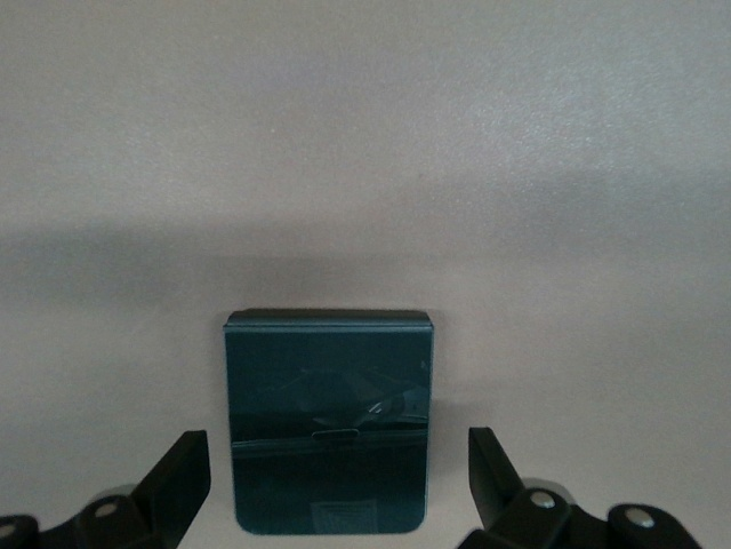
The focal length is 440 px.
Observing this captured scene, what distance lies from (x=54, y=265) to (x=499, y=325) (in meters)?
0.165

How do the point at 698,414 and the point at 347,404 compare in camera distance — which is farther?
the point at 698,414

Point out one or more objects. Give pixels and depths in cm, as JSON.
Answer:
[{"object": "small black rounded slab phone", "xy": [329, 418], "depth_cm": 15.6}]

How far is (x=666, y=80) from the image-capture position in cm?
15.2

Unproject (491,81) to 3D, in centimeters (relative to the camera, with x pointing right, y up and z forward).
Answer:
(4.2, 6.7, 15.1)

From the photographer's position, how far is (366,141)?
15.3cm

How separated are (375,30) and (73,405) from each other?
0.177 m

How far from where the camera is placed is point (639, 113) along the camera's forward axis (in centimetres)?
15.3

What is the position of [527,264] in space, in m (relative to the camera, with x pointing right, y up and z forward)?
(0.058, 0.004, 0.162)

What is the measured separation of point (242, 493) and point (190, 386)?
0.044 m

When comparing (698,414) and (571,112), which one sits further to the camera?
(698,414)

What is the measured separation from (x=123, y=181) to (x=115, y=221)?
0.57 inches

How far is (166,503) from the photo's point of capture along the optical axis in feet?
0.389

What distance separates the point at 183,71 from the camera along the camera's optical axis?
0.148 meters

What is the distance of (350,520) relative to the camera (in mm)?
164

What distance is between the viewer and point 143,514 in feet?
0.365

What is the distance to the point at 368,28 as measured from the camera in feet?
0.481
